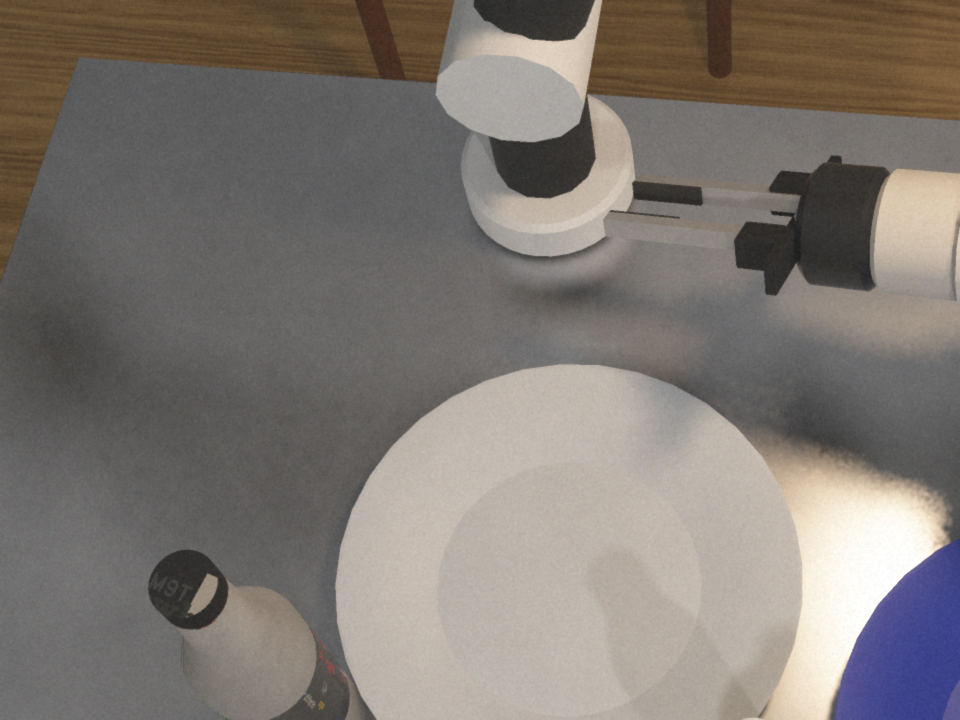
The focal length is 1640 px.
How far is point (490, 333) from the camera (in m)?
0.980
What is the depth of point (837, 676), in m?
0.861
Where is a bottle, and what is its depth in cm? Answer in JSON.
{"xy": [249, 647], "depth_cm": 73.1}
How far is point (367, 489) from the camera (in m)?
0.922
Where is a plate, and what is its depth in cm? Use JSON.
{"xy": [570, 558], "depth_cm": 90.6}
